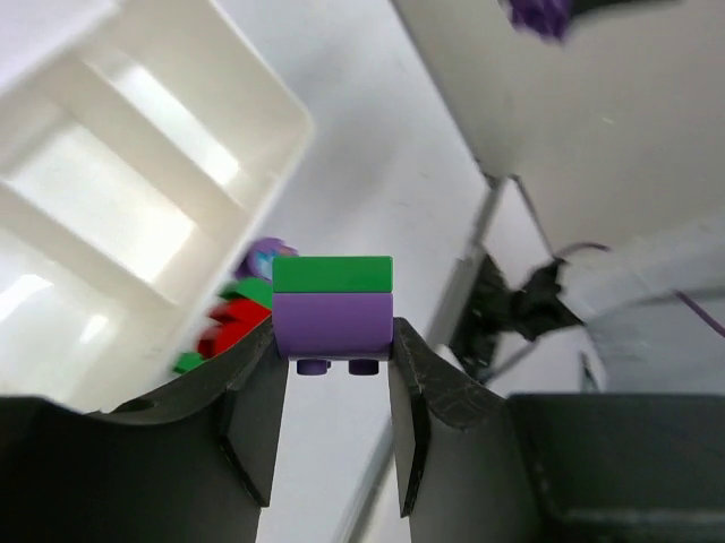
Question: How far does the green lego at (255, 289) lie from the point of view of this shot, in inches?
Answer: 14

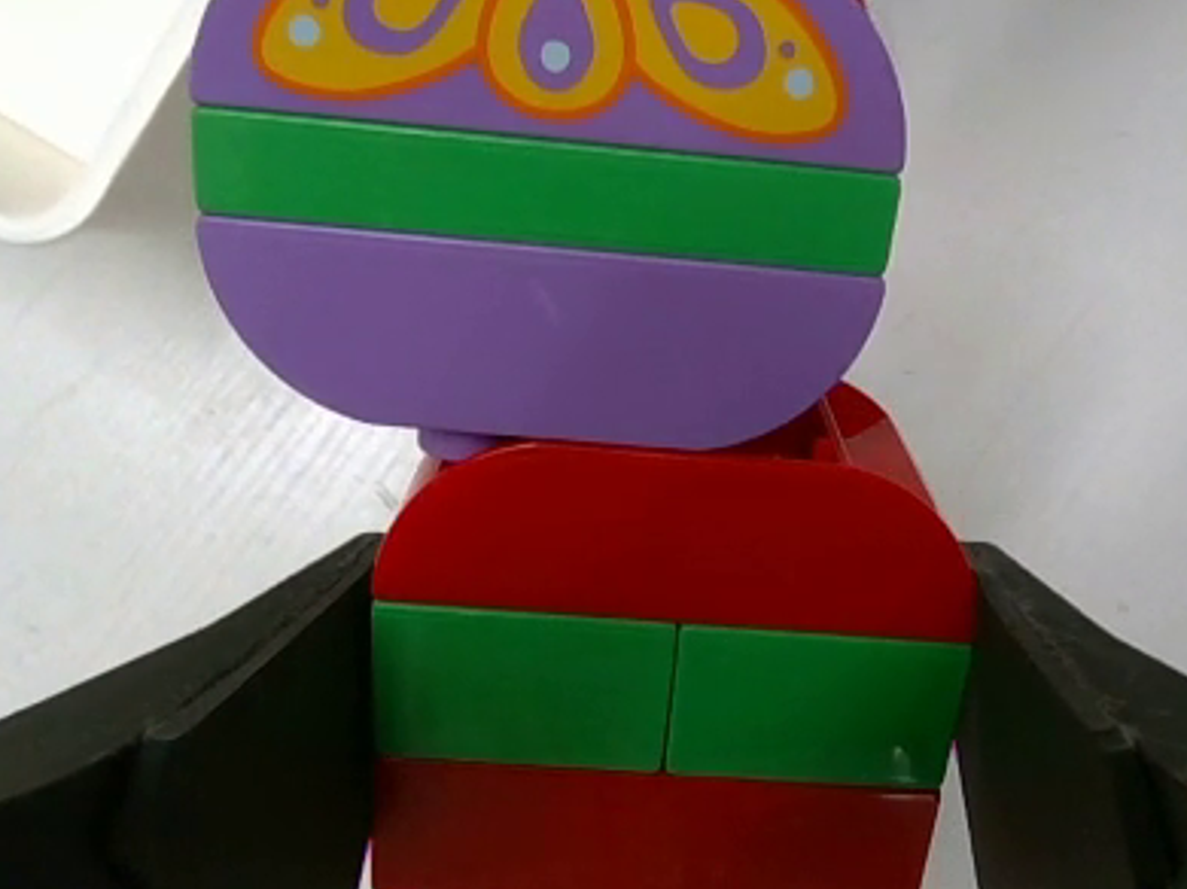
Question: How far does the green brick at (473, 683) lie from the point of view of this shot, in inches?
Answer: 5

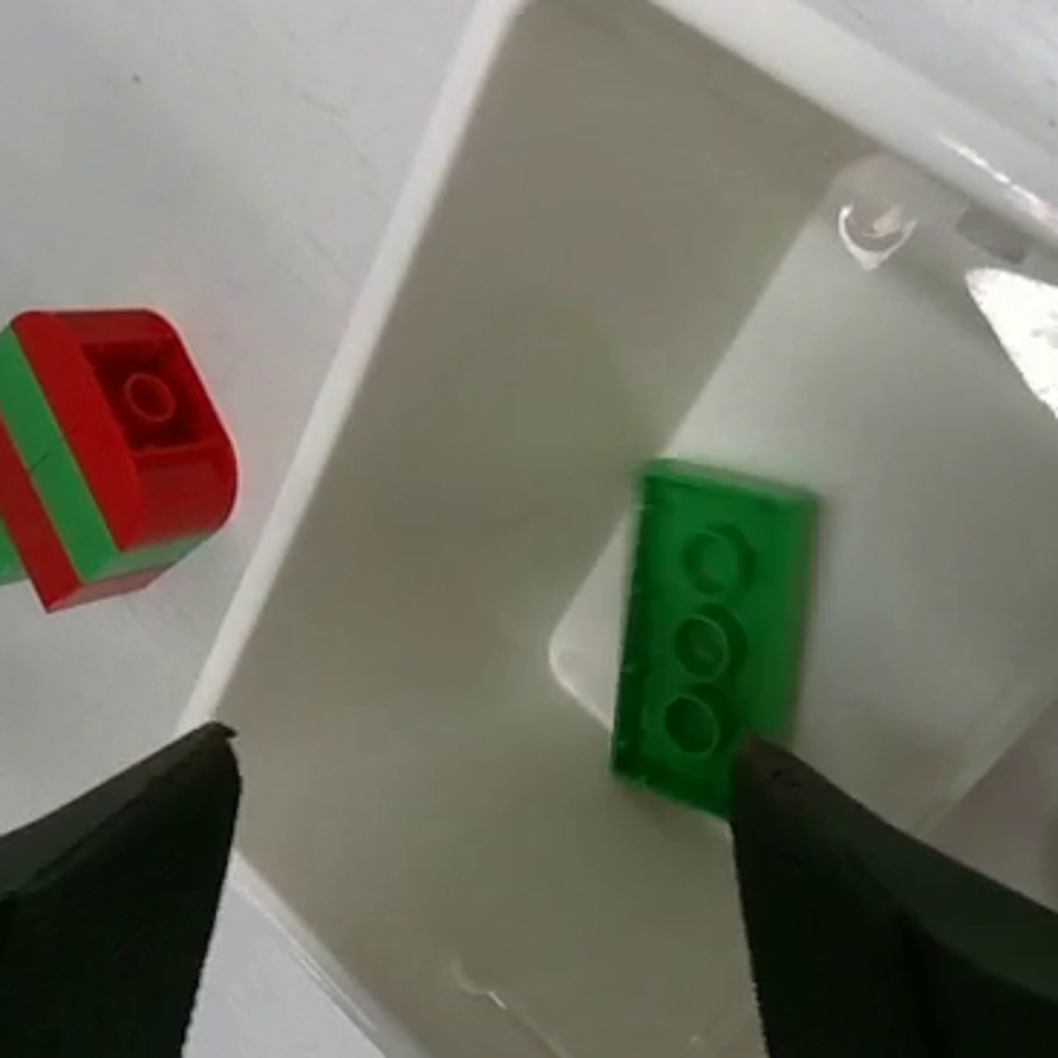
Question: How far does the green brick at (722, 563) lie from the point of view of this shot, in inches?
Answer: 8

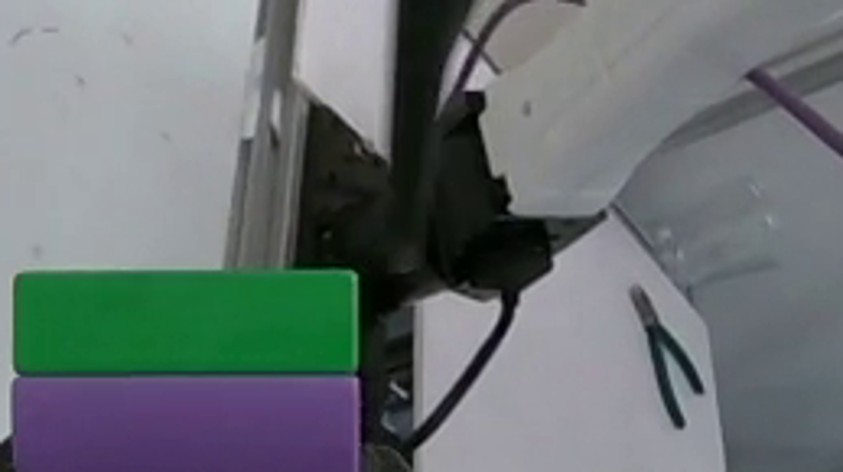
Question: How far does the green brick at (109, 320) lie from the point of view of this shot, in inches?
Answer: 5

